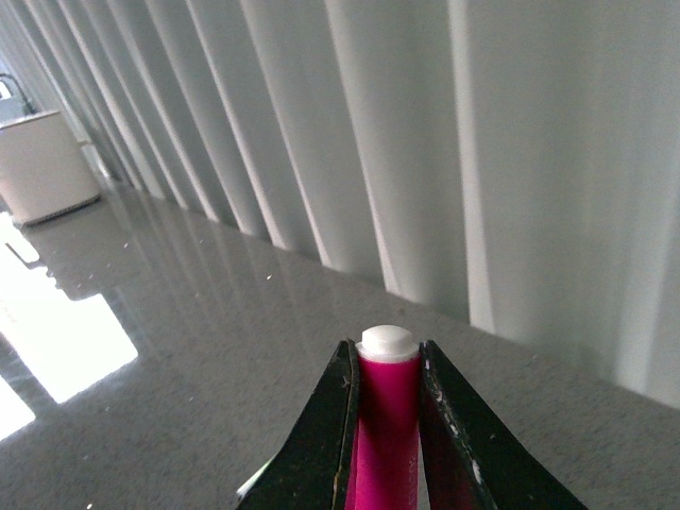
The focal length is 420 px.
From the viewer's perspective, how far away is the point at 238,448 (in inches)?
17.40

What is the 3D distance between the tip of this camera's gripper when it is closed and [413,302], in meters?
0.510

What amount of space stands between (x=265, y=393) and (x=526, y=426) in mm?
286

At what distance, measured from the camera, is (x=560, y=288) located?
45.0cm

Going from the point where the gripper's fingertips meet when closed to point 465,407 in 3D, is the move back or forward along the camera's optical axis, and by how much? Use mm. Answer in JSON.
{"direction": "back", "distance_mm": 26}

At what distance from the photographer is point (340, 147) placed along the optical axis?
0.567 m

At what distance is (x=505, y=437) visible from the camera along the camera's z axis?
68mm

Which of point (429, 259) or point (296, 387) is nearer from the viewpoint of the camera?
point (296, 387)

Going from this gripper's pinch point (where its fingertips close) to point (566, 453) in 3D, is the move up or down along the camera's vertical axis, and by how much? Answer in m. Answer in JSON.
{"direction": "down", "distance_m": 0.147}

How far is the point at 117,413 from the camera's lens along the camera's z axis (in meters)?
0.531

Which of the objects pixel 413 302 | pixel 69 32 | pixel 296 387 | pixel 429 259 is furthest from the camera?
pixel 69 32

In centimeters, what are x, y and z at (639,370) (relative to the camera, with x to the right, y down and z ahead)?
(27.9, 10.3, 39.0)

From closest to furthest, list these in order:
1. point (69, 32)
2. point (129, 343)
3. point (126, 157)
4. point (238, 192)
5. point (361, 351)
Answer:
point (361, 351)
point (129, 343)
point (238, 192)
point (69, 32)
point (126, 157)

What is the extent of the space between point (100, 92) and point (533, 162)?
1304 millimetres

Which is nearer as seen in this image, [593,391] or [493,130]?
[493,130]

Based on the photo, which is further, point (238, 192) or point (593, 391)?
point (238, 192)

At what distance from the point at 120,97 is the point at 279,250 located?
2.311 ft

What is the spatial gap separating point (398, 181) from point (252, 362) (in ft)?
0.986

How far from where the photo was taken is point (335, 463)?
6.3cm

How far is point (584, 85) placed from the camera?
335 mm

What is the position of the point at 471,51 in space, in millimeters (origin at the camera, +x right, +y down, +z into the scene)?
(103, -163, 328)

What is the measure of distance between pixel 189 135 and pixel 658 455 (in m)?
0.918

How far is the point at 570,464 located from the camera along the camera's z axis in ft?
1.175

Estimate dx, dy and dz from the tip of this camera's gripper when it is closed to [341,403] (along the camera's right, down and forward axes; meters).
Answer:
(-0.008, 0.003, -0.024)

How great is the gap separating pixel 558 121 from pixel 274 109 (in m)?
0.416

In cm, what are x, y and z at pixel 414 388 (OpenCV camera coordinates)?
(1.4, 2.4, 8.0)

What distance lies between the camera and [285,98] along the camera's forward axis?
1.829ft
